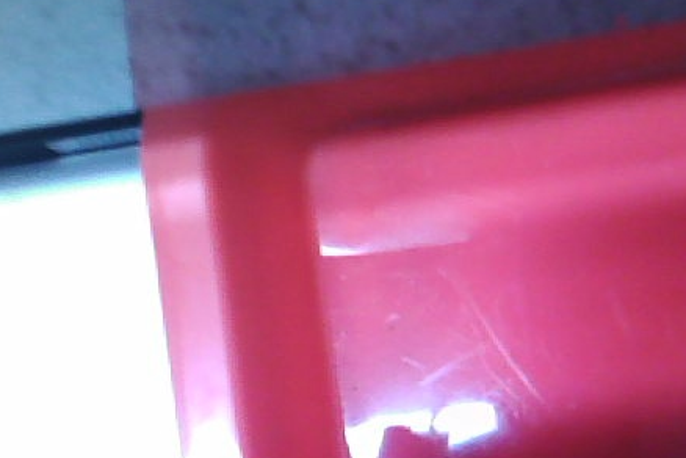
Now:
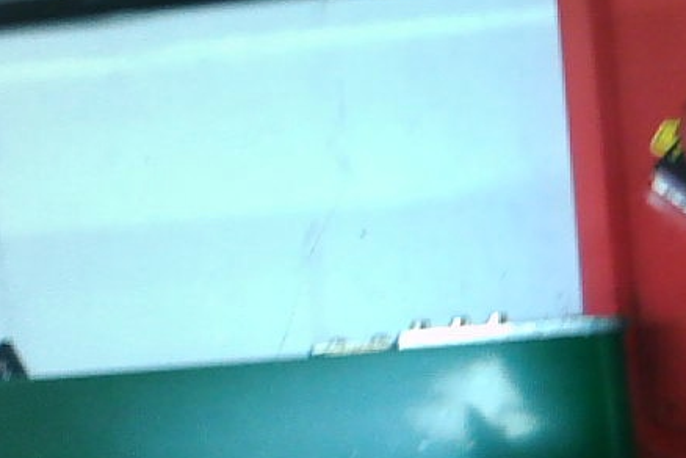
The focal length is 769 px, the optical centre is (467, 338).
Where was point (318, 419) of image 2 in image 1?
out of view
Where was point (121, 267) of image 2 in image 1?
out of view
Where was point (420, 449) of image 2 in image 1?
out of view
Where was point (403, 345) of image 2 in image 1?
out of view
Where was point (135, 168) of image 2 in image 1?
out of view
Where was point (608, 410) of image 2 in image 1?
out of view
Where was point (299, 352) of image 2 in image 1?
out of view
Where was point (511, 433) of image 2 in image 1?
out of view
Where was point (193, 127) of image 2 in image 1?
out of view
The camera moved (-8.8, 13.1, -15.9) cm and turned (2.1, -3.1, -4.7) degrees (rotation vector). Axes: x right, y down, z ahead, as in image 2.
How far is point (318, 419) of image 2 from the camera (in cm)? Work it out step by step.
In image 1: out of view, so can't triangulate
Depth by eye: about 27.0 cm
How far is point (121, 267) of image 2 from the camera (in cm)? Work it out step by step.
In image 1: out of view, so can't triangulate
Depth by eye: about 35.5 cm
